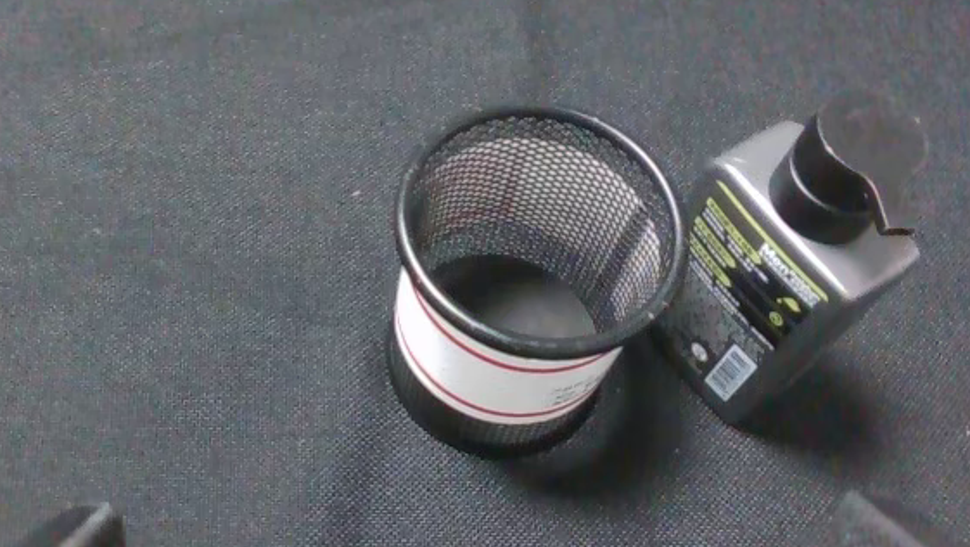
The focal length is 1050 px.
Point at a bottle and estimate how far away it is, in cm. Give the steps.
Location: (801, 236)
Opposite edges: (715, 159), (862, 313)
Span in the image = √((862 - 715)² + (313 - 159)²) = 213 px
True span ≈ 6.4 cm
Depth = focal length · true span / span in the image = 1050 · 6.4 / 213 = 31.5 cm
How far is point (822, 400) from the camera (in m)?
0.402
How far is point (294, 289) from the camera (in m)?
0.402
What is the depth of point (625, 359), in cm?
40.3
